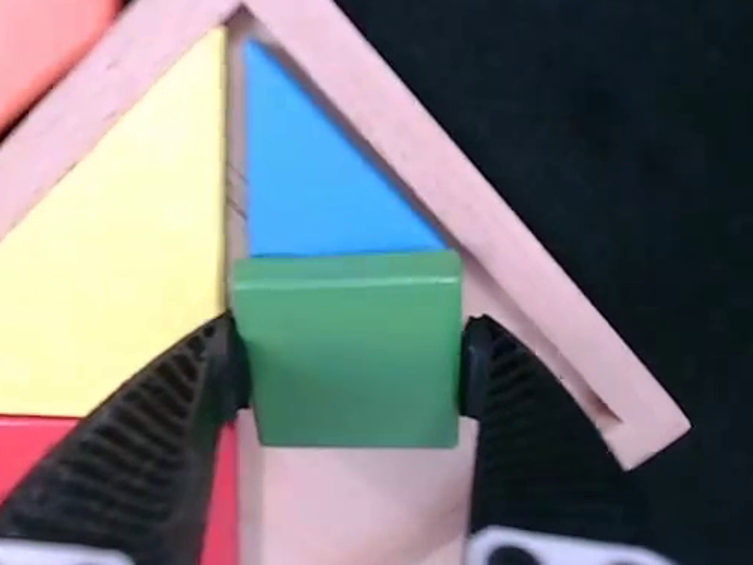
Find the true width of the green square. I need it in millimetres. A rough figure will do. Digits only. 35
